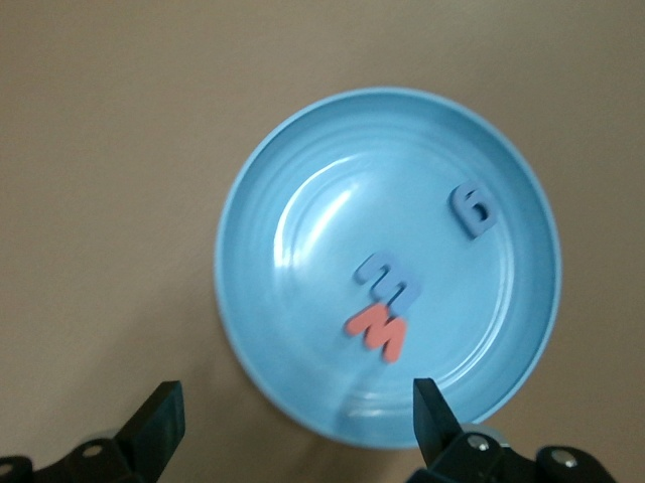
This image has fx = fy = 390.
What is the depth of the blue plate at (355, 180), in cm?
22.4
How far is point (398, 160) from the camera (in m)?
0.24
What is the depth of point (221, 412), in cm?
21.6
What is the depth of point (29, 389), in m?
0.20
